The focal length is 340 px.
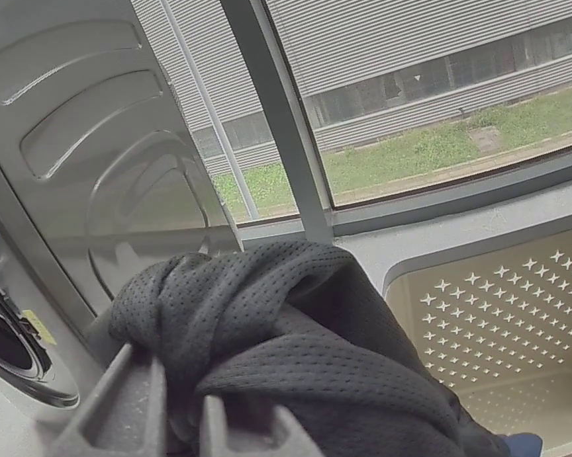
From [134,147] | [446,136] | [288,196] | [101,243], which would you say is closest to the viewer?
[101,243]

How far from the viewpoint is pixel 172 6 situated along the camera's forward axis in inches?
29.92

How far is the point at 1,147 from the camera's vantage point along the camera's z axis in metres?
0.225

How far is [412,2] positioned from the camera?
29.54 inches

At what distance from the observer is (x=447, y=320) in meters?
0.515

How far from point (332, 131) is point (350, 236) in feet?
1.039

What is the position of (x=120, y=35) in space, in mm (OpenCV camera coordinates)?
(-228, -273, 397)

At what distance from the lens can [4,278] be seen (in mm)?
275

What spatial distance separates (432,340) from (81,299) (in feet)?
1.613

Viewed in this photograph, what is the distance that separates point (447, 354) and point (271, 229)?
2.285ft

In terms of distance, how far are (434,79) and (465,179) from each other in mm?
314

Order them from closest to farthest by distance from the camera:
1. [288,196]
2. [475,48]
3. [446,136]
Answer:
[475,48], [446,136], [288,196]

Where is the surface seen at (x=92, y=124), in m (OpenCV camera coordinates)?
(-0.219, -0.115, 0.338)

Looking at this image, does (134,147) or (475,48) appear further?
(475,48)

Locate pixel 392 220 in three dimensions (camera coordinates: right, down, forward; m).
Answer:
(0.309, -0.016, 1.038)

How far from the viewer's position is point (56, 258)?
28.4 centimetres

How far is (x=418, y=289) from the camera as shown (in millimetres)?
475

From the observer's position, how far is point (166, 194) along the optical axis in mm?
475

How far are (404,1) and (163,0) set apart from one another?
2.093ft

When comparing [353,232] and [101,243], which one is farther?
[353,232]

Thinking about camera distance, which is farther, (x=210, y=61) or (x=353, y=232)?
(x=353, y=232)

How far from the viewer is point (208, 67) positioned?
0.869 metres

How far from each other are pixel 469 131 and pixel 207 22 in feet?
2.613
